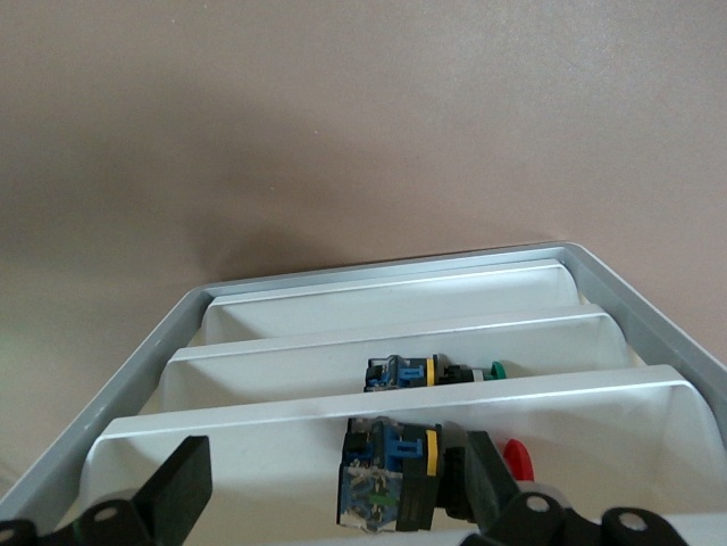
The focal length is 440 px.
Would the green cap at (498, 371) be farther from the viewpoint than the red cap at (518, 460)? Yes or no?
yes
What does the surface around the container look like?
It is a plain, smooth, brownish-beige surface with a slight sheen.
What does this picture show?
A black gripper reaches over a white, divided tray with a grey rim, which holds two push-button switch parts, one with a red end and one with a green end.
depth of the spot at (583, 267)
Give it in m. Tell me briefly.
0.275m, roughly.
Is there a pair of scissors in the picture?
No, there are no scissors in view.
